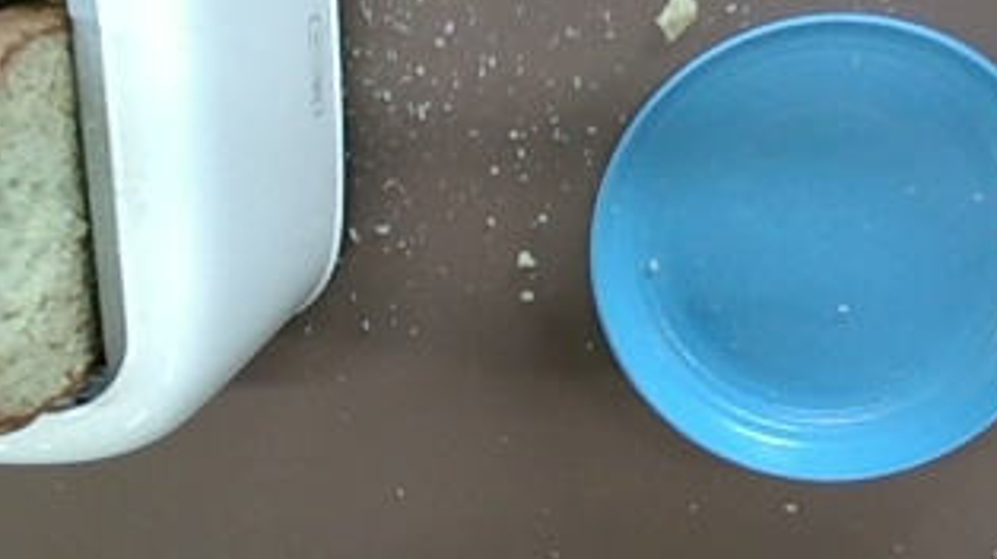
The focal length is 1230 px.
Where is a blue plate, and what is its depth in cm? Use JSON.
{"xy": [839, 227], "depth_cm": 51.6}
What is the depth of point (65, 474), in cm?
55.7
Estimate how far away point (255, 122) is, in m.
0.40
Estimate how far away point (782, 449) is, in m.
0.53
